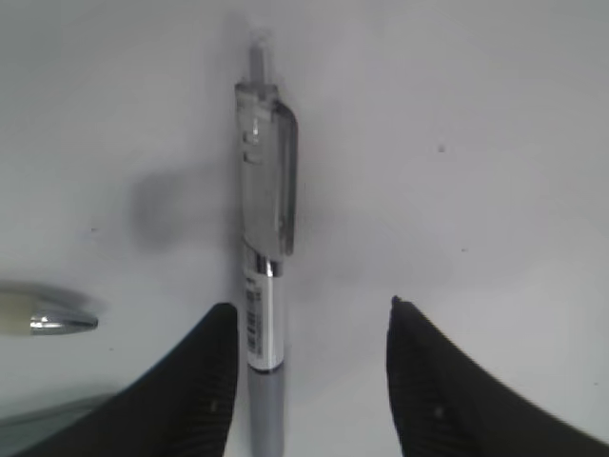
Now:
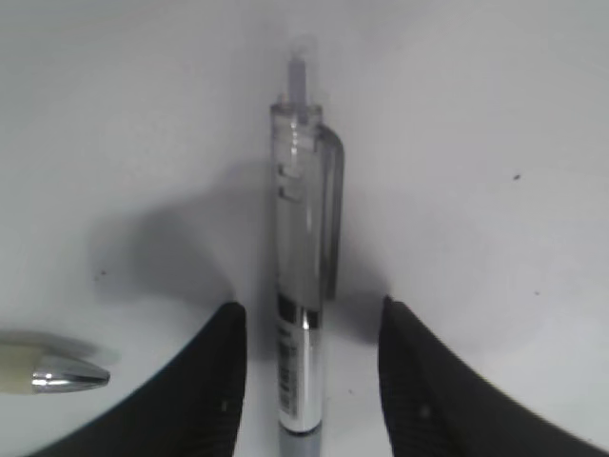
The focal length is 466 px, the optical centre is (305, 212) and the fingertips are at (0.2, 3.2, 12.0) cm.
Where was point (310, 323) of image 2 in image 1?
[273, 271]
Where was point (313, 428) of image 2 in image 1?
[277, 366]
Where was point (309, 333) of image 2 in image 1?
[273, 280]
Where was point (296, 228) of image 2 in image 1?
[257, 186]
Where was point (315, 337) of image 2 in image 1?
[278, 283]
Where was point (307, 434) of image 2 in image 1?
[272, 372]
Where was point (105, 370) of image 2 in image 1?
[94, 317]
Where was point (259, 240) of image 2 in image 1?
[228, 200]
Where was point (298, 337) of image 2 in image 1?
[262, 283]
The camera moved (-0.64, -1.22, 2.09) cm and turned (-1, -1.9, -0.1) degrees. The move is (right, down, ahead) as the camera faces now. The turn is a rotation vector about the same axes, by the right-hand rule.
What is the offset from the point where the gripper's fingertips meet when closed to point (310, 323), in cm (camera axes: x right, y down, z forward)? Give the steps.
In image 1: (273, 271)
Lens distortion: small
Without the rotation = (273, 271) rotated by (1, 1.9, 0.1) degrees = (288, 263)
Disparity in y = 263 - 323 = -60 px
Pixels from centre = 263 - 212 = 51 px
Depth = (focal length * move down - pixels from centre * move ahead) / disparity = (466 * (-1.22) - 51 * 2.09) / (-60) = (-568.52 - 106.59) / (-60) = -675.11 / (-60) = 11.3 cm
Right of the camera = (x - centre x) * depth / focal length = (310 - 305) * 11.3 / 466 = 0.1 cm
Down from the camera = (y - centre y) * depth / focal length = (323 - 212) * 11.3 / 466 = 2.7 cm
From the fingertips = (right, down, depth) - fingertips = (0.1, 2.7, 11.3) - (0.2, 3.2, 12.0) = (-0.1, -0.5, -0.7) cm
Between the fingers? yes
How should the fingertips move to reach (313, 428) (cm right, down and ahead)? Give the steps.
In image 1: (277, 366)
Lens distortion: small
Without the rotation = (277, 366) rotated by (1, 1.9, 0.1) degrees = (292, 357)
Disparity in y = 357 - 428 = -71 px
Pixels from centre = 357 - 212 = 145 px
Depth = (focal length * move down - pixels from centre * move ahead) / disparity = (466 * (-1.22) - 145 * 2.09) / (-71) = (-568.52 - 303.05) / (-71) = -871.57 / (-71) = 12.3 cm
Right of the camera = (x - centre x) * depth / focal length = (313 - 305) * 12.3 / 466 = 0.2 cm
Down from the camera = (y - centre y) * depth / focal length = (428 - 212) * 12.3 / 466 = 5.7 cm
From the fingertips = (right, down, depth) - fingertips = (0.2, 5.7, 12.3) - (0.2, 3.2, 12.0) = (0.0, 2.5, 0.3) cm
Between the fingers? no
